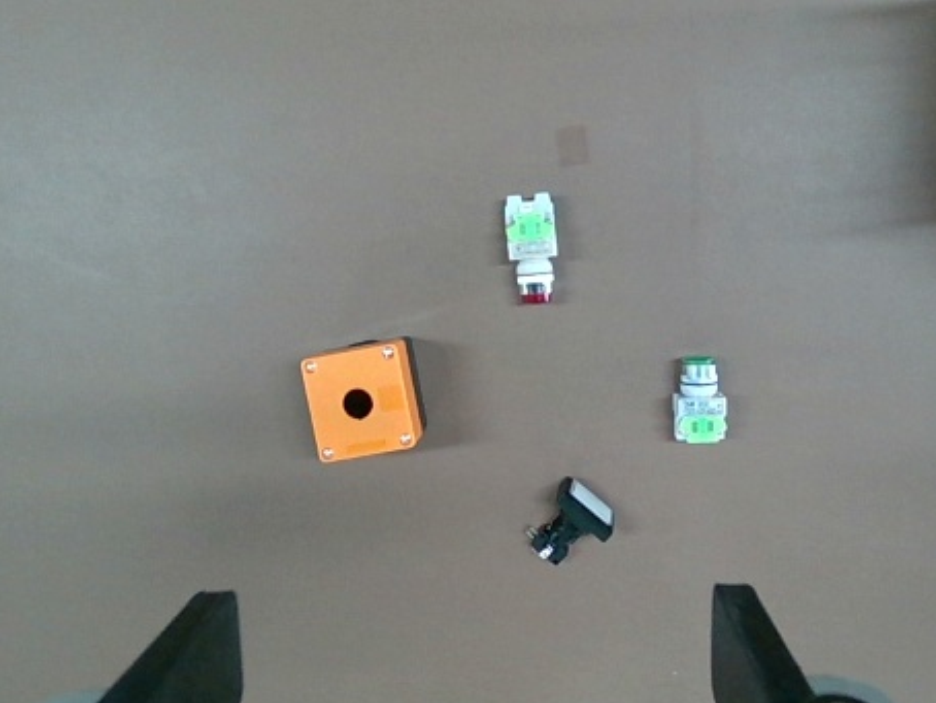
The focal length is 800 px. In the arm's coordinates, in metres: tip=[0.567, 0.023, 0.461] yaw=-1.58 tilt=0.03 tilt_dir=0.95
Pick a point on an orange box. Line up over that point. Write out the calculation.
Orange box: pixel (361, 400)
Spot straight below the gripper: (535, 340)
Gap right in the image ≈ -0.126 m
Gap up in the image ≈ -0.035 m
Image right, in the arm's axes = (cos(yaw), sin(yaw)) = (cos(-1.58), sin(-1.58)) = (-0.009, -1.000)
Image up, in the arm's axes = (-sin(yaw), cos(yaw)) = (1.000, -0.009)
Move = gap right × image right + gap up × image up = -0.126 × (-0.009, -1.000) + (-0.035) × (1.000, -0.009) = (-0.034, 0.126) m
New position = tip + move = (0.567, 0.023) + (-0.034, 0.126) = (0.533, 0.149) m
Length of the move = √((-0.034)² + 0.126²) = 0.131 m
Lined up before the move (within 0.02 m)? 0.131 ≥ 0.02, so no
